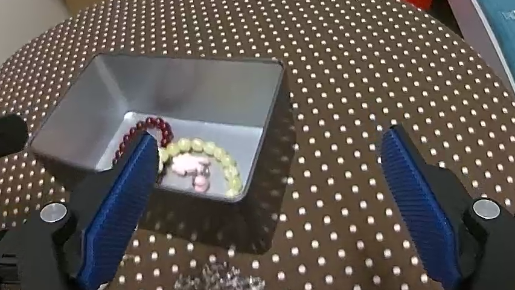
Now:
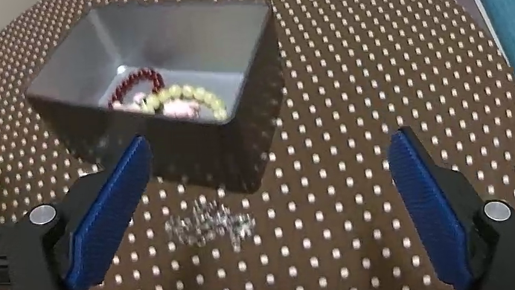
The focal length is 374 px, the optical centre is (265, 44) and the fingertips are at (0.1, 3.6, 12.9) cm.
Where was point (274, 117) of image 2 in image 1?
[285, 175]
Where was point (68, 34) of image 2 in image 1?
[73, 82]
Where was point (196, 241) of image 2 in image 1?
out of view
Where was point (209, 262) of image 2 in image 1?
out of view
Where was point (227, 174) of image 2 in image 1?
[237, 234]
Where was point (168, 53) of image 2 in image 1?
[177, 99]
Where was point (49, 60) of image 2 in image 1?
[53, 111]
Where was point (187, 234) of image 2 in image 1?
out of view
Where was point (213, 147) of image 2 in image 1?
[223, 206]
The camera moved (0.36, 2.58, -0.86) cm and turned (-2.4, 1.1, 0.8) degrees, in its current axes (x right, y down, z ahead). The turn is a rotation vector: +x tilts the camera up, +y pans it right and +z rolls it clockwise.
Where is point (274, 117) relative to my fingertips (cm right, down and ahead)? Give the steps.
Same point in image 1: (285, 175)
Lens distortion: too large to triangulate
Estimated depth ~ 23.6 cm
Right of the camera = (x - centre x) * depth / focal length = (274 - 265) * 23.6 / 374 = 0.6 cm
Down from the camera = (y - centre y) * depth / focal length = (117 - 44) * 23.6 / 374 = 4.6 cm
From the fingertips = (right, down, depth) - fingertips = (0.6, 4.6, 23.6) - (0.1, 3.6, 12.9) = (0.5, 1.0, 10.7) cm
Would closing now pinch that exact spot? no
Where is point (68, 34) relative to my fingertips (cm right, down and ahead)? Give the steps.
Same point in image 1: (73, 82)
Lens distortion: too large to triangulate
Estimated depth ~ 23.9 cm
Right of the camera ~ -14.0 cm
Down from the camera ~ -0.7 cm
From the fingertips = (right, down, depth) - fingertips = (-14.0, -0.7, 23.9) - (0.1, 3.6, 12.9) = (-14.1, -4.3, 11.0) cm
Would closing now pinch that exact spot? no
